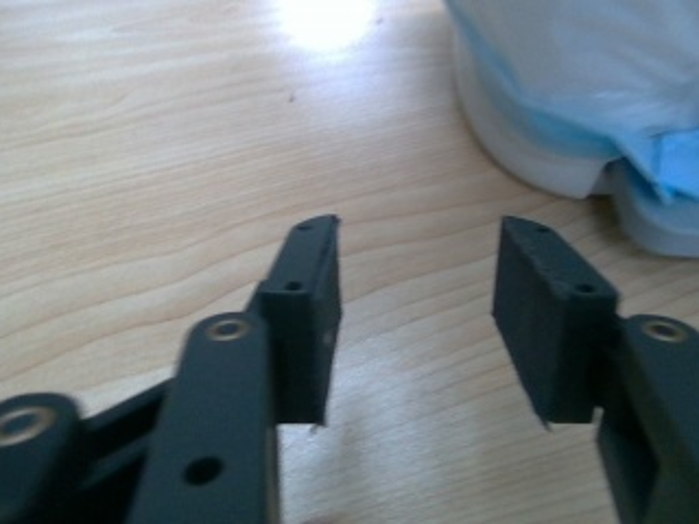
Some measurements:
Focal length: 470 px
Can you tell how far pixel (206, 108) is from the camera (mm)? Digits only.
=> 214
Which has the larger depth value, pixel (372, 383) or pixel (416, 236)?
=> pixel (416, 236)
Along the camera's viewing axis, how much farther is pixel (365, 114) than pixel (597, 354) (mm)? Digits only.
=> 132
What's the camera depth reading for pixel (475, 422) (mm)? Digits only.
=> 131
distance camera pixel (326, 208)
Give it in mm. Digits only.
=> 178
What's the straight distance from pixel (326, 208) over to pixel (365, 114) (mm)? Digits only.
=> 55
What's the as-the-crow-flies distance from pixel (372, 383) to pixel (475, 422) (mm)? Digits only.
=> 31
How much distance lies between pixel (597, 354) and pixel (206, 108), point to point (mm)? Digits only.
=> 192
